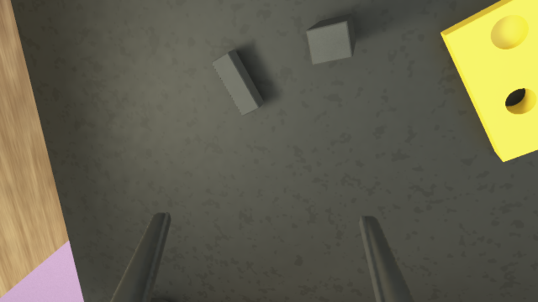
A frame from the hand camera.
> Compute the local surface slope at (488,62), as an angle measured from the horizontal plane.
approx. 0°
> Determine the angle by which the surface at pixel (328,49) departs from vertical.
approx. 90°
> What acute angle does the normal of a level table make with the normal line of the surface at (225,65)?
approx. 0°
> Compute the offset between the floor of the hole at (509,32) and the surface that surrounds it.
approx. 0.9 cm
